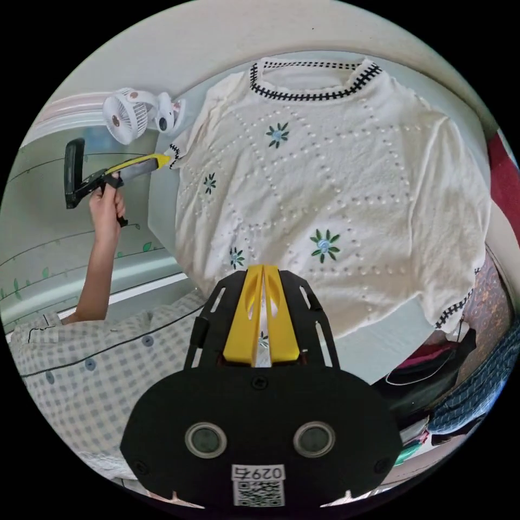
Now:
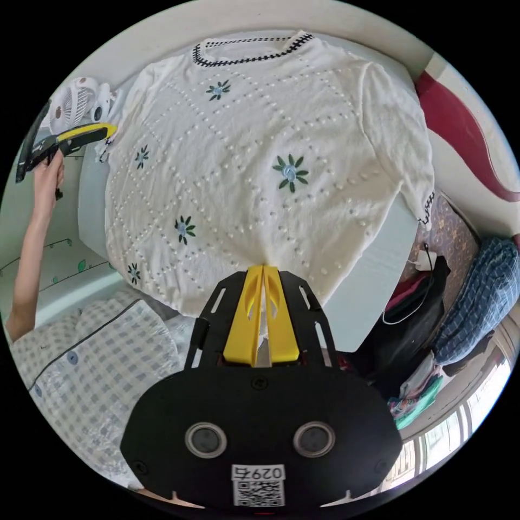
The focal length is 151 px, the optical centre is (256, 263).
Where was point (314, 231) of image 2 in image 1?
[329, 299]
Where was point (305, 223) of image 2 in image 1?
[323, 290]
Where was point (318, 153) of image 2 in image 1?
[355, 236]
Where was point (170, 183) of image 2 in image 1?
[229, 217]
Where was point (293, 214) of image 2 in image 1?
[316, 279]
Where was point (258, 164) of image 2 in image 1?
[298, 233]
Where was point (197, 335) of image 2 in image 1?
on the gripper
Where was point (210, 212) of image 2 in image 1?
[257, 254]
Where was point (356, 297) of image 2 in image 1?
[348, 355]
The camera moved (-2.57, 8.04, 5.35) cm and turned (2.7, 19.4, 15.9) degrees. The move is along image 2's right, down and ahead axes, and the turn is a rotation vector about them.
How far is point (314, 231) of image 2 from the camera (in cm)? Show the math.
Match in image 1: (329, 299)
Lens distortion: too large to triangulate
Depth ≈ 17.4 cm
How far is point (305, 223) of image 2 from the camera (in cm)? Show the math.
Match in image 1: (323, 290)
Lens distortion: small
Without the rotation = (323, 290) rotated by (-2.7, -19.4, -15.9) degrees = (274, 283)
Disparity in y = 283 − 223 = 60 px
Pixels from centre = 283 − 263 = 20 px
Depth = (focal length × move down − pixels from centre × move ahead) / disparity = (151 × 8.04 − 20 × 5.35) / 60 = (1214.04 − 107) / 60 = 1107.04 / 60 = 18.5 cm
